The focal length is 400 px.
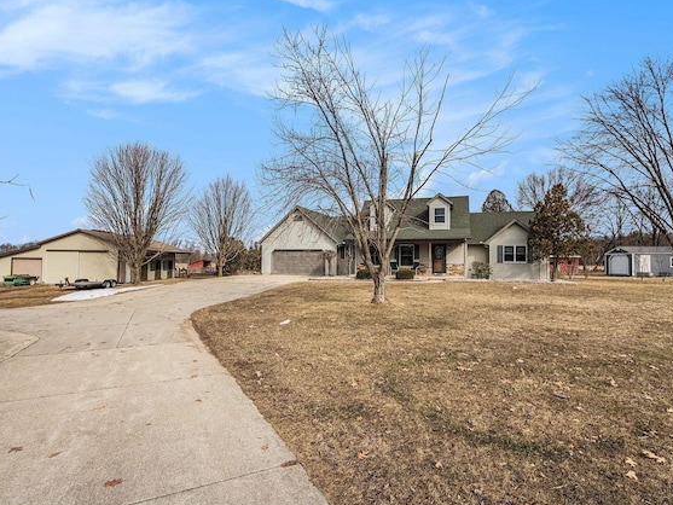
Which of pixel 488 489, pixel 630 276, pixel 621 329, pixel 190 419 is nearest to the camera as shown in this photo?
pixel 488 489

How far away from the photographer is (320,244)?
29630 mm

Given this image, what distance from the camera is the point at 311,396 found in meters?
4.63

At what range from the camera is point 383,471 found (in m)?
2.99

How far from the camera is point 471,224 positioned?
1172 inches

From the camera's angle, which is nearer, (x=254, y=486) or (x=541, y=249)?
(x=254, y=486)

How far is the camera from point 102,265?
1184 inches

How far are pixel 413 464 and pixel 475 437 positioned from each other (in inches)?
28.0

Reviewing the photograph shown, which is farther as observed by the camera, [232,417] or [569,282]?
[569,282]

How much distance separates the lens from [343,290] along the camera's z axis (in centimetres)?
1613

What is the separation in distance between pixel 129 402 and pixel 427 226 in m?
25.5

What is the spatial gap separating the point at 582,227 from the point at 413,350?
72.4 feet

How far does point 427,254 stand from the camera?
27596 mm

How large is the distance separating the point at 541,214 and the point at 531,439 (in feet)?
78.5

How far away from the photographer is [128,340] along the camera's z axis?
7971mm

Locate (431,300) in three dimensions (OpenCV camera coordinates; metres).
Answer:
(3.03, 1.51, 12.61)

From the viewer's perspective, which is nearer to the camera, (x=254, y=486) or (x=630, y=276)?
(x=254, y=486)

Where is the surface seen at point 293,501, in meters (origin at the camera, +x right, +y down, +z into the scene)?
(-0.29, 1.64, 2.62)

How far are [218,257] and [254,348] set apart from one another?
2929cm

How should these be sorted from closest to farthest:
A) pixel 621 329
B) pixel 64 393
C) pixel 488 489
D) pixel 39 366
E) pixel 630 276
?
pixel 488 489, pixel 64 393, pixel 39 366, pixel 621 329, pixel 630 276

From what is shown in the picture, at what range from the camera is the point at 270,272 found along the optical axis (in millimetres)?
30980

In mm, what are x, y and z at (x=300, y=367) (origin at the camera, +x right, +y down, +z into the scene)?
(-519, 1656, 5716)

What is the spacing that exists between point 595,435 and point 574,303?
9252mm
